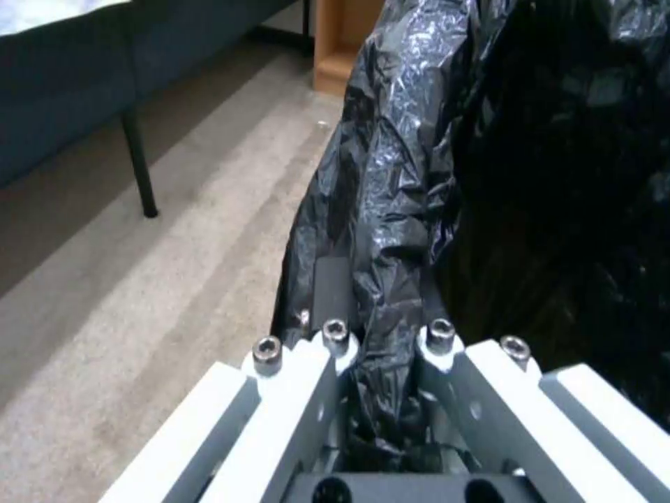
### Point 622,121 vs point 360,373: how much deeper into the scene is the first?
65 mm

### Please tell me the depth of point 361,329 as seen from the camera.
102 mm

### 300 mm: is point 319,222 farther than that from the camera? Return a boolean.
False

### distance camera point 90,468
410 mm

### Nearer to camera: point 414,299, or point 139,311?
Point 414,299

